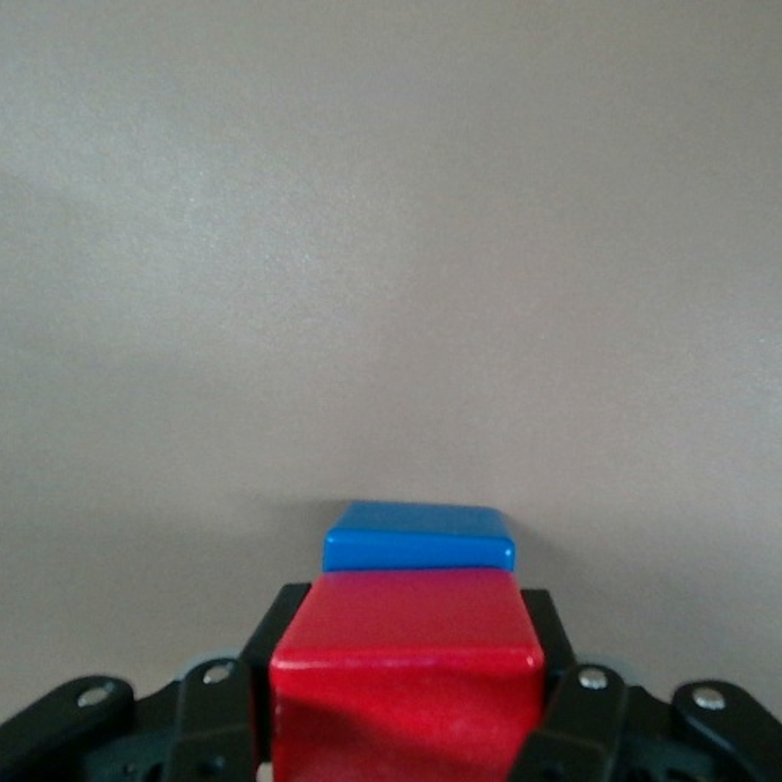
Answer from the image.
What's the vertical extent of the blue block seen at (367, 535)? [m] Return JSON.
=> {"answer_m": 0.046}
